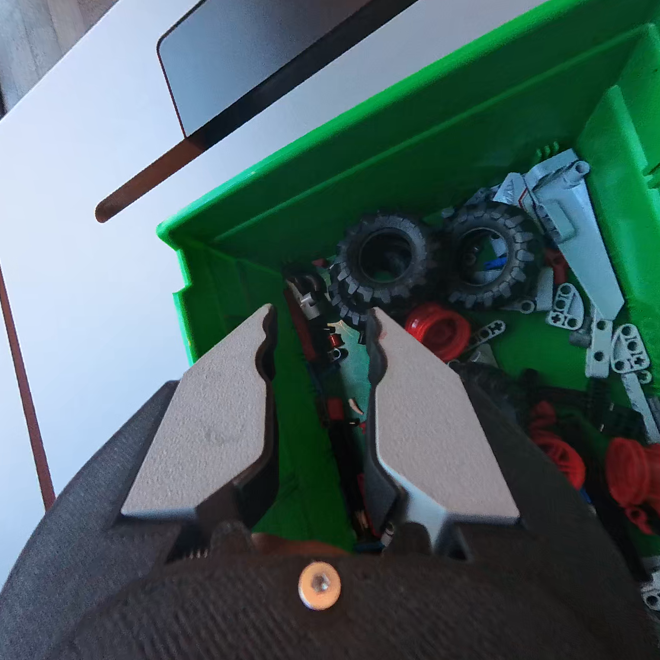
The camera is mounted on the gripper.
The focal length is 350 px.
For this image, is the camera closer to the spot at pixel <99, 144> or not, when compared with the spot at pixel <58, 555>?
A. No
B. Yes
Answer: A
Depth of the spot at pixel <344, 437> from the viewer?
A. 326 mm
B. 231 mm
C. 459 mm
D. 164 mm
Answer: B
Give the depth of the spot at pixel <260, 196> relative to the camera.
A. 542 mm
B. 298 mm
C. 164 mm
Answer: C
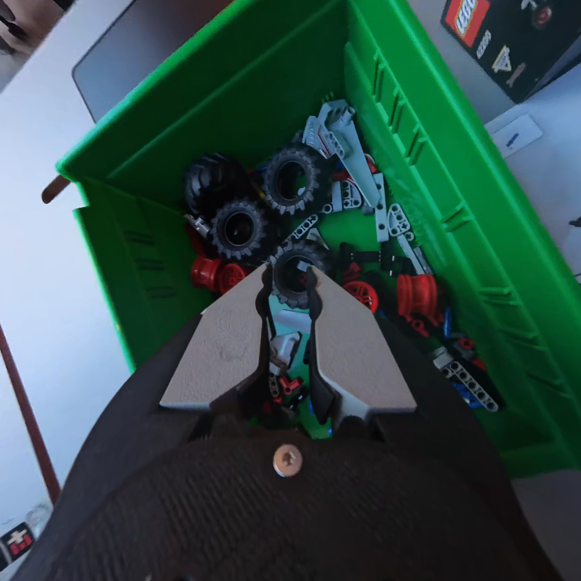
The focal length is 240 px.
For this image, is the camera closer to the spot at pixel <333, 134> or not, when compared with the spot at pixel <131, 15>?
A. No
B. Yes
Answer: B
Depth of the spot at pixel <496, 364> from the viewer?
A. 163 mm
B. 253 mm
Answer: A
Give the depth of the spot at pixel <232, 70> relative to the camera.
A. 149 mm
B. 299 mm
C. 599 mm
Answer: A
